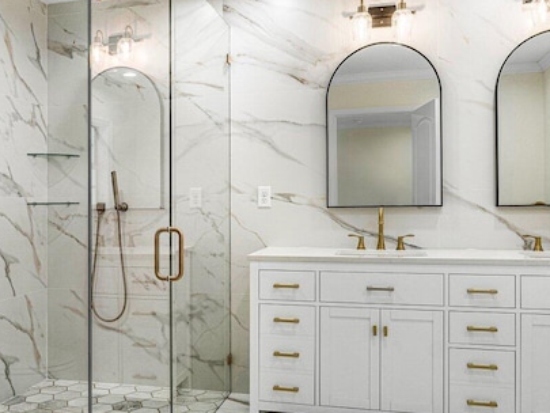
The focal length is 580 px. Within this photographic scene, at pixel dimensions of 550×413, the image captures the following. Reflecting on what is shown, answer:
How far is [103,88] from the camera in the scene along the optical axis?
1.78 metres

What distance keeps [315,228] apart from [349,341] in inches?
29.8

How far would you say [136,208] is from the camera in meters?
2.07

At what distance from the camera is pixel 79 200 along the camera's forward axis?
1.66 m

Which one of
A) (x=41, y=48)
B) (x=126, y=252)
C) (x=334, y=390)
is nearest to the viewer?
(x=41, y=48)

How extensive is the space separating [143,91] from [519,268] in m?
1.86

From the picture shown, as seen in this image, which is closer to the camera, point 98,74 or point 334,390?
point 98,74

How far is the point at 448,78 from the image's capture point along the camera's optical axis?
3.27 meters

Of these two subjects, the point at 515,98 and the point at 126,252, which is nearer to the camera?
the point at 126,252

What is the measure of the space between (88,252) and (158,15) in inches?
42.0

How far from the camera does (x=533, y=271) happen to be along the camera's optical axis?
2.73 m

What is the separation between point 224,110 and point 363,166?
85 cm

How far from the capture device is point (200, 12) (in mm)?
2874

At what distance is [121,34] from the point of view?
6.30 ft

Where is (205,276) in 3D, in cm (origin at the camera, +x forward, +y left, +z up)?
(293, 36, -36)

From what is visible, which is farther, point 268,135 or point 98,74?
point 268,135

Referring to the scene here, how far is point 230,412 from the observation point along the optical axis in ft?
10.4

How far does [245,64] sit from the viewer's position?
3458 millimetres

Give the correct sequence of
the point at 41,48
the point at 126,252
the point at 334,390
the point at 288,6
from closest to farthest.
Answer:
the point at 41,48, the point at 126,252, the point at 334,390, the point at 288,6

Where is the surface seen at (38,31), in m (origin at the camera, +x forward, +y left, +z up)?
(1.58, 0.67, 0.49)

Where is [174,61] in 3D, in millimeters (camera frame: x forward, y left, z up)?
(2479, 438, 629)

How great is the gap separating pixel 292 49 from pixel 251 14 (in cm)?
34

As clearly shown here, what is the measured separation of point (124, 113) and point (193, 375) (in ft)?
4.59
